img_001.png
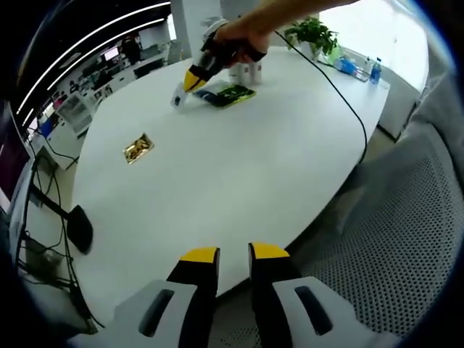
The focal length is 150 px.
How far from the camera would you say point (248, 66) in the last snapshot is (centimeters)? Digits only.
33.6
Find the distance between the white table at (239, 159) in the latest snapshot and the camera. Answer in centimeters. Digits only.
22.1
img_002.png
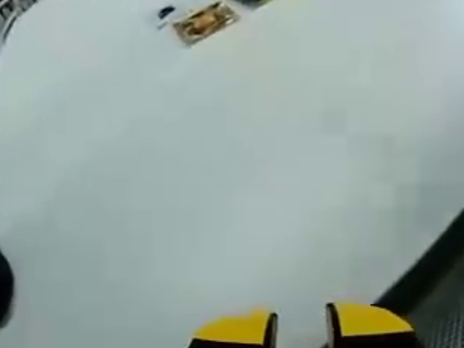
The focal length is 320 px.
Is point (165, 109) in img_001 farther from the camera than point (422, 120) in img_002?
Yes
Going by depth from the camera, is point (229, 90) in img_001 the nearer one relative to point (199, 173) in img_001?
No
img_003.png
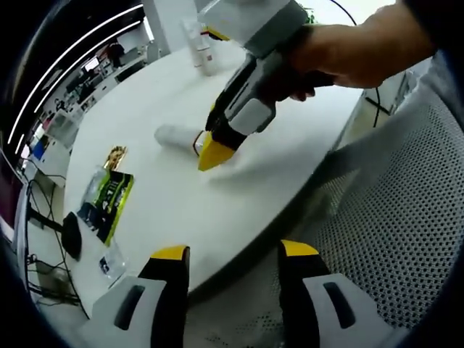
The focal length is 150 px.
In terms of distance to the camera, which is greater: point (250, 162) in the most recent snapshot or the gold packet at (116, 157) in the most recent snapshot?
gold packet at (116, 157) in the most recent snapshot
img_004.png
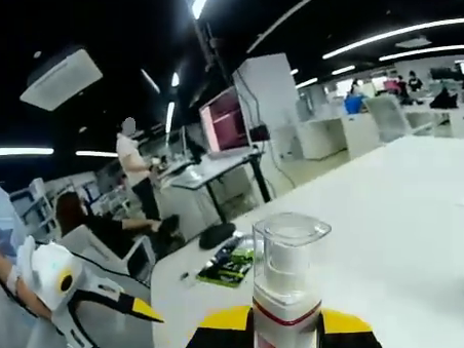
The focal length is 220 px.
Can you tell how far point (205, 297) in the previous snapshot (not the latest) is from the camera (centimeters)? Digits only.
11.1
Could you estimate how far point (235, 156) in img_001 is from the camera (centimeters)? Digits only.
22.6
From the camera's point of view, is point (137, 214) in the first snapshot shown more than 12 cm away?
Yes
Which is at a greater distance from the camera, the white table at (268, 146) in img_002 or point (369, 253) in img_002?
white table at (268, 146) in img_002
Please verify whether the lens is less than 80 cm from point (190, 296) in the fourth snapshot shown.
Yes
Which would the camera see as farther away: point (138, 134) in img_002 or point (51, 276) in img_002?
point (138, 134) in img_002
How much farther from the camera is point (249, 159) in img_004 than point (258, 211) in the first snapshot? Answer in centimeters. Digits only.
55.1
